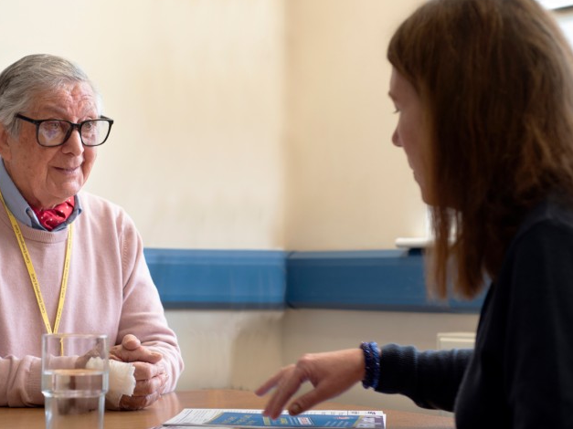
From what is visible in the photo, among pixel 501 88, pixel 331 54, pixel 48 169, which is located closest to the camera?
pixel 501 88

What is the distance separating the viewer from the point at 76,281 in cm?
216

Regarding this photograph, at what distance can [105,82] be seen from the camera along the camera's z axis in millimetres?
3217

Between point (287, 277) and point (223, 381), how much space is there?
0.51m

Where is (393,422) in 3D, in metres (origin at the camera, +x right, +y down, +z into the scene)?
(0.18, 0.35, 1.57)

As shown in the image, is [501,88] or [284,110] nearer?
[501,88]

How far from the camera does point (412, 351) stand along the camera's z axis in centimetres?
160

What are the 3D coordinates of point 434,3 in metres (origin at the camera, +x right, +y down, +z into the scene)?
(0.21, -0.29, 1.28)

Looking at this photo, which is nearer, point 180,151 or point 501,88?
point 501,88

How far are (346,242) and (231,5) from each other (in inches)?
41.5

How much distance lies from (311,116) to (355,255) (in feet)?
2.15

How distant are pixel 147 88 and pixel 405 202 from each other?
3.40 feet

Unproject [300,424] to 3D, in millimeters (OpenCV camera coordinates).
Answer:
(22, 337, 1474)

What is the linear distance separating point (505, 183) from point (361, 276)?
2.27 metres

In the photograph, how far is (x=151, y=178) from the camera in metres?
3.37

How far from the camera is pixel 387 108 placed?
3.46m

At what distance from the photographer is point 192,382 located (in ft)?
11.4

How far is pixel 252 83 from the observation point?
12.2ft

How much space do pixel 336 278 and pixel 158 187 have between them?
77cm

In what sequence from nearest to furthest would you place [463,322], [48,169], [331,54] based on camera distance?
[48,169]
[463,322]
[331,54]

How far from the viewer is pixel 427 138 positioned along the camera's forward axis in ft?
4.11

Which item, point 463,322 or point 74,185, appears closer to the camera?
point 74,185

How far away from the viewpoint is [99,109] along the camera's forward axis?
7.31ft
